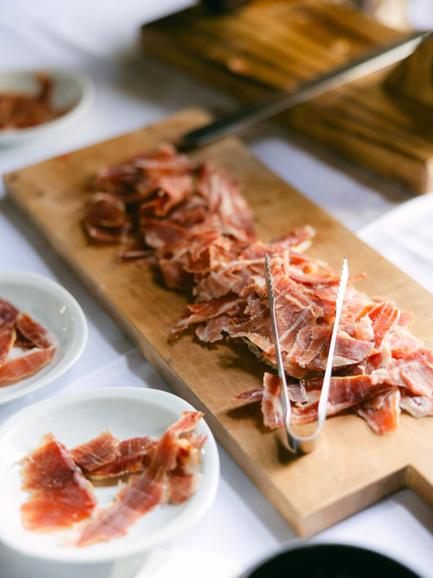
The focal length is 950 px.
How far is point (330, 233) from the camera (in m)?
0.829
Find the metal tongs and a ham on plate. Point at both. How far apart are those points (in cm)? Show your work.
Metal tongs: at (323, 400), depth ≈ 61.4 cm
Ham on plate: at (105, 462), depth ≈ 60.7 cm
Gap across the image ≈ 14.6 cm
Depth gap = 61.4 - 60.7 = 0.7 cm
Total distance = √(gap across the image² + depth gap²) = √(14.6² + 0.7²) = 14.6 cm
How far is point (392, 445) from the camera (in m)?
0.615
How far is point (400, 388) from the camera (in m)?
0.645
